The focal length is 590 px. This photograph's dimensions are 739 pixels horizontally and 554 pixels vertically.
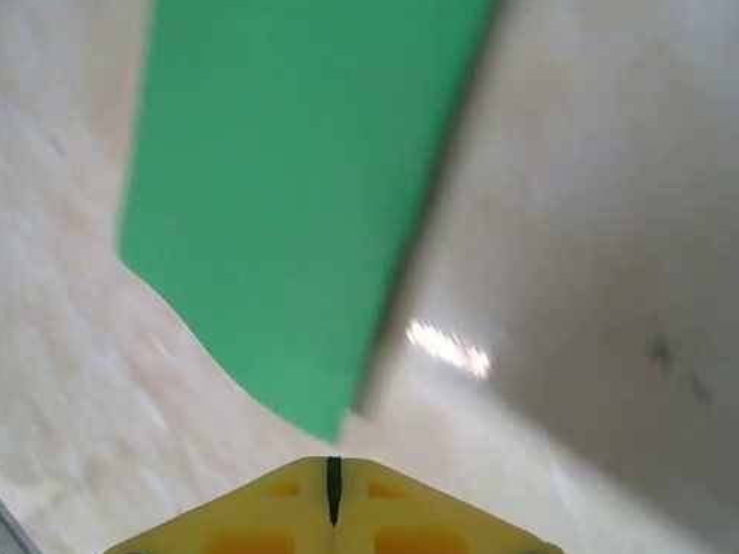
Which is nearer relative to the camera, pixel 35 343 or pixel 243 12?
pixel 243 12

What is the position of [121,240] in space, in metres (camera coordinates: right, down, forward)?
(-0.074, -0.011, 0.172)

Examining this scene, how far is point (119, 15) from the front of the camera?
0.508ft

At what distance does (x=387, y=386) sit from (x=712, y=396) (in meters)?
0.059

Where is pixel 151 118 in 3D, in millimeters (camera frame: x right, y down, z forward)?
(-59, -43, 155)

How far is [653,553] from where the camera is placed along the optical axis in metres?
0.102

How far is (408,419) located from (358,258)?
3.5cm

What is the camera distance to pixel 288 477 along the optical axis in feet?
0.271

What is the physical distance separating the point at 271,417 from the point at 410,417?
0.136ft

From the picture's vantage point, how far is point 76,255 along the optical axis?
189 millimetres

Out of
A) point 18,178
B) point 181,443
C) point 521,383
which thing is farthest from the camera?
point 18,178

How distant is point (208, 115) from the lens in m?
0.142

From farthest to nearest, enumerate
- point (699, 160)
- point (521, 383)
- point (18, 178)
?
point (18, 178) > point (521, 383) > point (699, 160)

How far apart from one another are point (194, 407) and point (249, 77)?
92 millimetres

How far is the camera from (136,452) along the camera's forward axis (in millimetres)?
188

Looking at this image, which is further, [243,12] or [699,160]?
[243,12]

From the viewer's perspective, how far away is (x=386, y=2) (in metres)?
0.110

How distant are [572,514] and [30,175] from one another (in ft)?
0.633

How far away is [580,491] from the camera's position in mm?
107

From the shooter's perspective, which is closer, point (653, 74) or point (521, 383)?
point (653, 74)

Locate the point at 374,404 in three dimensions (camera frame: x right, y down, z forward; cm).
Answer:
(0.1, 2.8, 13.0)

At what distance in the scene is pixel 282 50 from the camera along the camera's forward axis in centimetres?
12.6

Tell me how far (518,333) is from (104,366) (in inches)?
5.58
